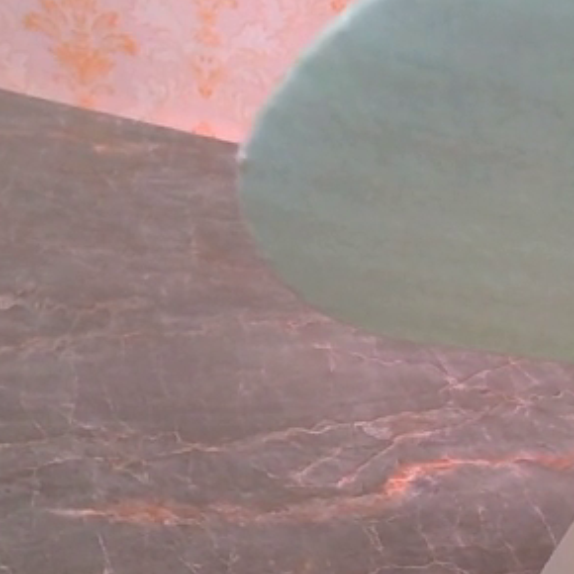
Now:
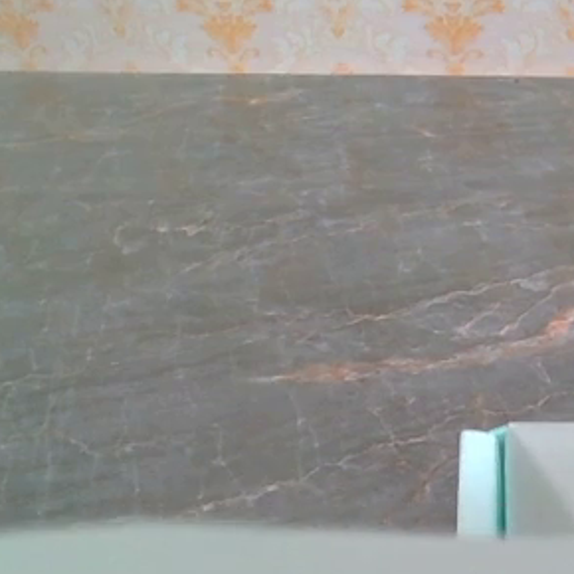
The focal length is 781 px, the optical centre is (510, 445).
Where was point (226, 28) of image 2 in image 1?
[79, 59]
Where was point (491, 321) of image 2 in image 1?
[329, 469]
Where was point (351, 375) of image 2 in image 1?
[171, 518]
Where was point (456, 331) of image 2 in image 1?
[291, 477]
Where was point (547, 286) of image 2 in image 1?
[390, 434]
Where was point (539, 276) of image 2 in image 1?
[383, 421]
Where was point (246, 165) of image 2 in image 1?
[81, 228]
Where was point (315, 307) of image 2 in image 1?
[140, 426]
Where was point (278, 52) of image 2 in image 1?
[135, 96]
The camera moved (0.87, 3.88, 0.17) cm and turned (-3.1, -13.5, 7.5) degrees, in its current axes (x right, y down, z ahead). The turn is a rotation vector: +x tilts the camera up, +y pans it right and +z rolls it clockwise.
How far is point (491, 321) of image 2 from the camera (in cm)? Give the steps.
Same point in image 1: (329, 469)
Lens distortion: small
Corrected for the turn = (329, 469) rotated by (3.1, 13.5, -7.5) degrees = (518, 438)
Parallax in y = 438 - 321 = 117 px
Pixels from centre = 438 - 445 = -7 px
Depth = (focal length · move down - pixels from centre · move ahead) / parallax = (781 · 3.88 - (-7) · 0.17) / 117 = (3030.28 - (-1.19)) / 117 = 3031.47 / 117 = 25.9 cm
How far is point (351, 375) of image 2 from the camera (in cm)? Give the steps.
Same point in image 1: (171, 518)
Lens distortion: small
Corrected for the turn = (171, 518) rotated by (3.1, 13.5, -7.5) degrees = (382, 501)
Parallax in y = 501 - 375 = 126 px
Pixels from centre = 501 - 445 = 56 px
Depth = (focal length · move down - pixels from centre · move ahead) / parallax = (781 · 3.88 - 56 · 0.17) / 126 = (3030.28 - 9.52) / 126 = 3020.76 / 126 = 24.0 cm
